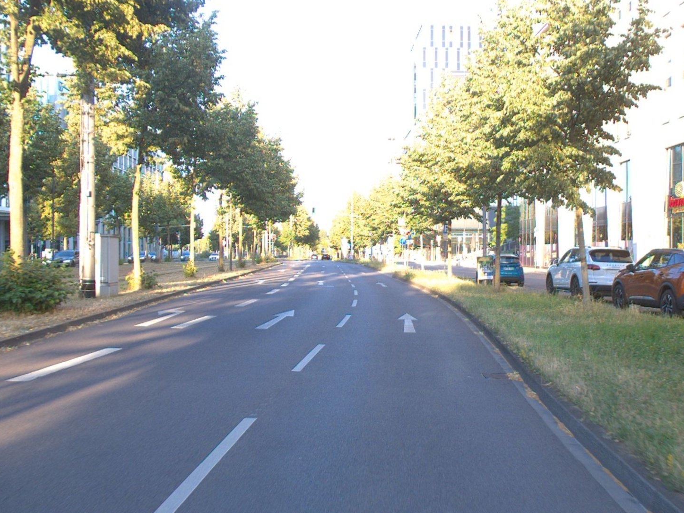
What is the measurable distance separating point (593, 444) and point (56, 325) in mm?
10555

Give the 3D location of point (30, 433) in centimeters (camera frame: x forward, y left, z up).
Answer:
(655, 260, -141)

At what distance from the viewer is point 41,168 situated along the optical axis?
147 feet

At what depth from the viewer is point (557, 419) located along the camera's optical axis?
742cm

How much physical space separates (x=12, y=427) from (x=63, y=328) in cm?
760

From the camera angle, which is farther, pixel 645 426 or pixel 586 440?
pixel 586 440

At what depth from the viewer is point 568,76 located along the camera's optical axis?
14914mm

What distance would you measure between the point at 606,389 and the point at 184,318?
11.5 m

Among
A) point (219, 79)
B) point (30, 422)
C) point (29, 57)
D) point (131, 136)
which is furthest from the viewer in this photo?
point (219, 79)

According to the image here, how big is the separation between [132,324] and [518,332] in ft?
25.4

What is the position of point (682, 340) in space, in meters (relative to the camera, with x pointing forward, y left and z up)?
(10.66, -4.88, -1.14)

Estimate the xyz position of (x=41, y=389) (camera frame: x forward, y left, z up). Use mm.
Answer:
(8711, 3338, -1406)

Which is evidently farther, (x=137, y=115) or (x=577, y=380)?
(x=137, y=115)

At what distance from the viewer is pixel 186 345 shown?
12.6 metres

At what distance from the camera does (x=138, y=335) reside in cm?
1376

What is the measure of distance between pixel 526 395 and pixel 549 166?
890 cm

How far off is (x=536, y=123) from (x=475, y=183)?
947 centimetres

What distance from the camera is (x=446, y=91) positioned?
3516 cm

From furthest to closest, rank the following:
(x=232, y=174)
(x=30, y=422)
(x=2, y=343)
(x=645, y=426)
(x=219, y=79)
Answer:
(x=232, y=174) > (x=219, y=79) > (x=2, y=343) > (x=30, y=422) > (x=645, y=426)

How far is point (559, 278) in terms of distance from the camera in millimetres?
25265

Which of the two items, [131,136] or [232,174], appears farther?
[232,174]

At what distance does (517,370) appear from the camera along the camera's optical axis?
1029 cm

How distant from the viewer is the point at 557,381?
8576 millimetres
